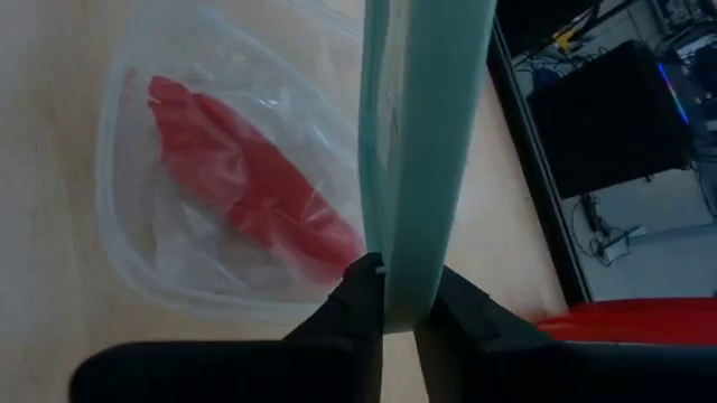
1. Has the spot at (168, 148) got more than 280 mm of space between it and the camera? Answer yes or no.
no
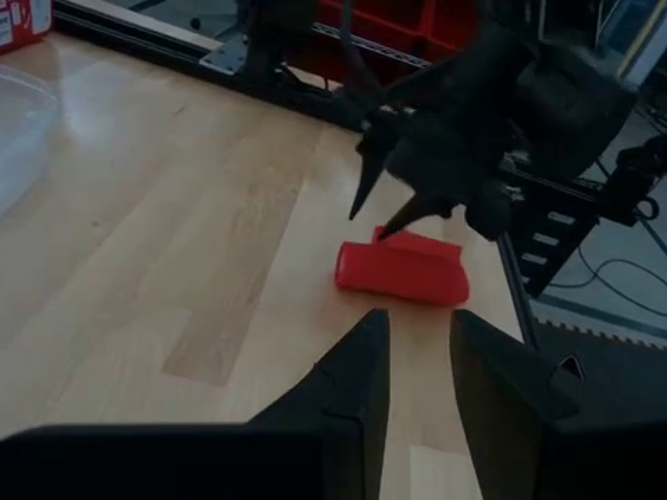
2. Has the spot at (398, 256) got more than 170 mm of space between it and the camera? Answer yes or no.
yes
